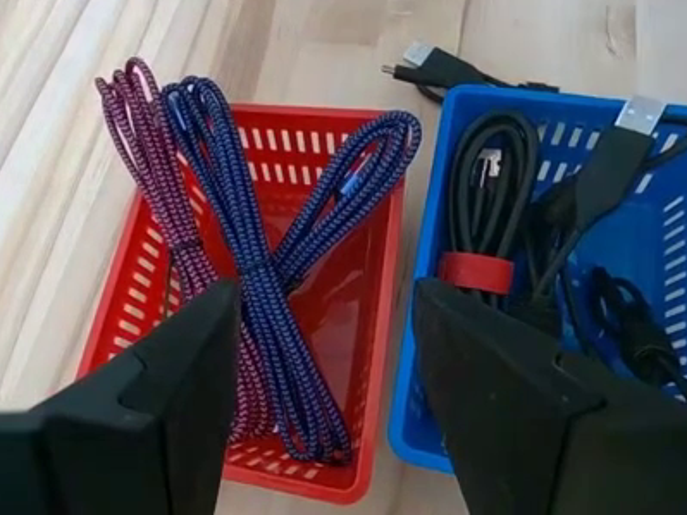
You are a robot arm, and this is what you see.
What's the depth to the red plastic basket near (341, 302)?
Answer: The red plastic basket near (341, 302) sits about 0.262 m away.
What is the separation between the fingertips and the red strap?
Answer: Looks like 0.120 m.
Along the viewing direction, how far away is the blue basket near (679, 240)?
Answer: Approximately 0.232 m.
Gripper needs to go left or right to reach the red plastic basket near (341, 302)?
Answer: Right, I think.
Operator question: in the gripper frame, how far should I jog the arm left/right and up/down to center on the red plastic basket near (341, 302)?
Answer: The alignment correction needed for the red plastic basket near (341, 302) in the gripper's own frame is 0.018 m to the right and 0.075 m down.
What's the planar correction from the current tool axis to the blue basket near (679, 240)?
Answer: To center the blue basket near (679, 240) on the tool axis, the gripper moves 0.157 m to the right and 0.036 m down.
